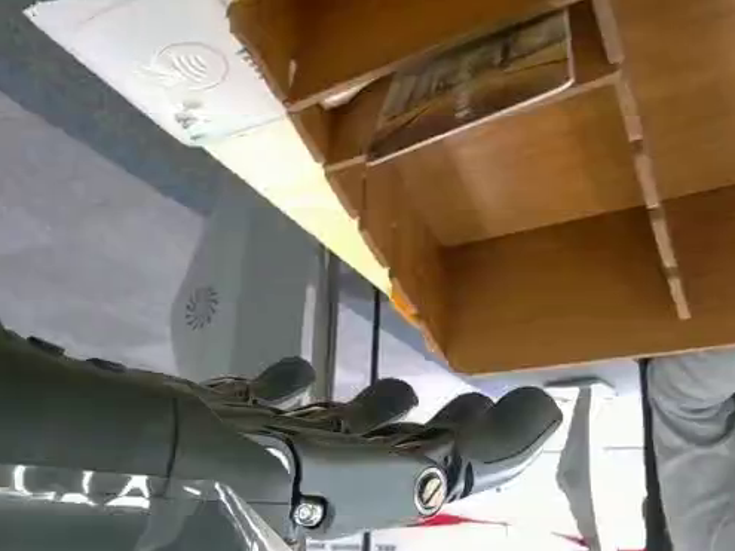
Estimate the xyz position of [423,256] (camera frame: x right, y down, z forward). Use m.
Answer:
(0.025, -0.009, 0.286)

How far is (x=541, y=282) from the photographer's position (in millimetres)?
275

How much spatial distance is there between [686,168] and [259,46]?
6.61 inches

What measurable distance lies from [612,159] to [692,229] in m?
0.041

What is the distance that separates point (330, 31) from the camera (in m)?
0.206

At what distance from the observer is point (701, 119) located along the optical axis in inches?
9.00

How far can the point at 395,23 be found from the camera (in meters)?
0.192

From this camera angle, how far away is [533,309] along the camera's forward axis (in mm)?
272

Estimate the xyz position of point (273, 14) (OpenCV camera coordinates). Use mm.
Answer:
(-31, -86, 209)

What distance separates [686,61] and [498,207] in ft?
0.312

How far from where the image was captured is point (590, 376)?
11.349 ft

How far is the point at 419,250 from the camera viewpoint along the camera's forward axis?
0.928 feet

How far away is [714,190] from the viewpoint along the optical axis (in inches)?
9.96

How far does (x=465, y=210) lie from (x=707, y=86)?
10.6 cm

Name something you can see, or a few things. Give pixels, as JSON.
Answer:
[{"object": "white card", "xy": [168, 63]}]
